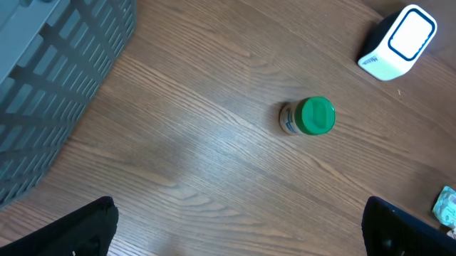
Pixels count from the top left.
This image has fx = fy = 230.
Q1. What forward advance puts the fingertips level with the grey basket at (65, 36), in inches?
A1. Around 5.3 in forward.

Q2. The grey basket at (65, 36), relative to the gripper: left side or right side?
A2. Pretty sure it's left.

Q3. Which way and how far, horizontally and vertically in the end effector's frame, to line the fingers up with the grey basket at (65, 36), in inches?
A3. Go 5.4 in left and 2.3 in up.

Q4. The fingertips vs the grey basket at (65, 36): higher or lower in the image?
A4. In the image, the fingertips appear lower than the grey basket at (65, 36).

